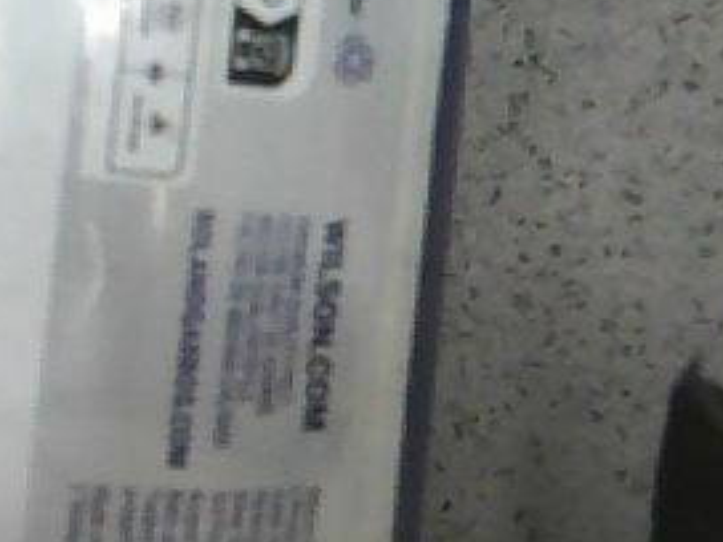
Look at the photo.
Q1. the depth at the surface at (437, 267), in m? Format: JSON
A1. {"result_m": 0.136}

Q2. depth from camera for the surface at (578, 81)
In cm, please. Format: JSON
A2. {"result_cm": 20.5}

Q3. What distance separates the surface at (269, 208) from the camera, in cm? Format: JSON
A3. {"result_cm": 11.5}

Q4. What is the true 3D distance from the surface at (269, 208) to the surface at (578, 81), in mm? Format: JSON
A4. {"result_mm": 102}

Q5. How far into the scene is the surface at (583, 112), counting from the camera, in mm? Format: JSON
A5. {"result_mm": 206}

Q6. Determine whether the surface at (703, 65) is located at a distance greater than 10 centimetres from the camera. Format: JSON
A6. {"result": true}

